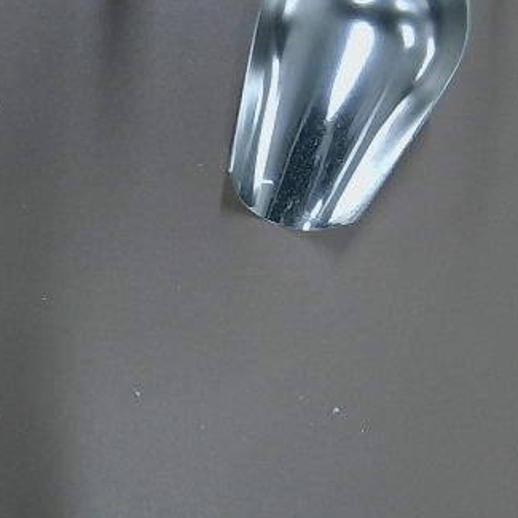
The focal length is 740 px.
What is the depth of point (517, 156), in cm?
38.4
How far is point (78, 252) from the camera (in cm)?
37.7
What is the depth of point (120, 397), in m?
0.377
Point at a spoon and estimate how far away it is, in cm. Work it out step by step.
Location: (359, 42)
Endpoints: (257, 26), (450, 81)
Size in pixels = sqrt((450 - 257)^2 + (81 - 26)^2) = 201 px
True size ≈ 9.4 cm
Depth = focal length * true size / size in pixels = 740 * 9.4 / 201 = 34.6 cm
